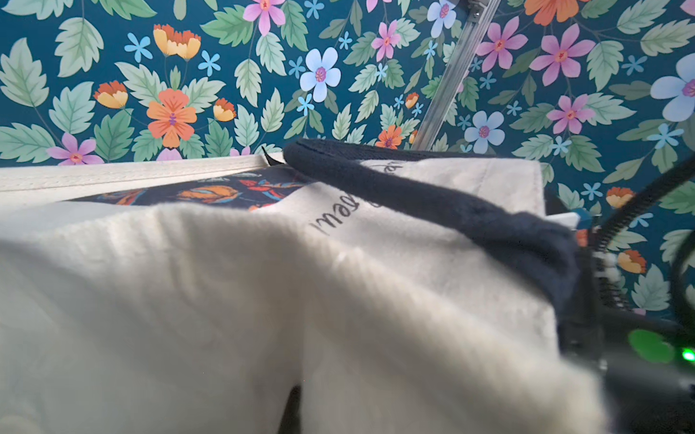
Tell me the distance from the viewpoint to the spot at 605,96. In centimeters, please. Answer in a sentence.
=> The photo places the spot at 605,96 at a depth of 58.8 centimetres.
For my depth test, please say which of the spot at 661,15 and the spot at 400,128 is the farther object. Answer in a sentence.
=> Measured from the camera, the farther of the spot at 661,15 and the spot at 400,128 is the spot at 400,128.
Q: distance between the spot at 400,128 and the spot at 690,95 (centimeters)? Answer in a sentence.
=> The Euclidean distance from the spot at 400,128 to the spot at 690,95 measures 44.6 centimetres.
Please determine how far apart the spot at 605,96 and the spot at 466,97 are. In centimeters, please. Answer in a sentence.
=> Measured point to point, the spot at 605,96 and the spot at 466,97 are 25.0 centimetres apart.
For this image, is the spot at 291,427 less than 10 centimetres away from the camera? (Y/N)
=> Y
